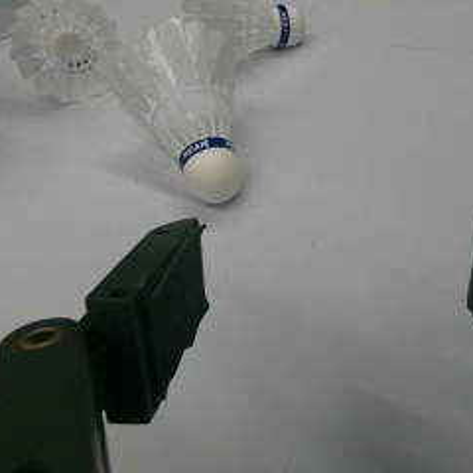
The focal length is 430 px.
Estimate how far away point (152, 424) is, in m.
0.129
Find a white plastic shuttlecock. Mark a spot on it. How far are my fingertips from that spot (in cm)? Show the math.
Where the fingertips would meet: pixel (336, 261), depth ≈ 11.2 cm
White plastic shuttlecock: pixel (174, 67), depth ≈ 18.7 cm
Forward = object depth - fingertip depth = 18.7 - 11.2 = 7.5 cm
Right of the fingertips ≈ -6.5 cm
Down from the fingertips ≈ -8.0 cm
Total distance = √(forward² + right² + down²) = √(7.5² + (-6.5)² + (-8.0)²) = 12.7 cm
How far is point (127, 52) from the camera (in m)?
0.190
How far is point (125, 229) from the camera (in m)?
0.189
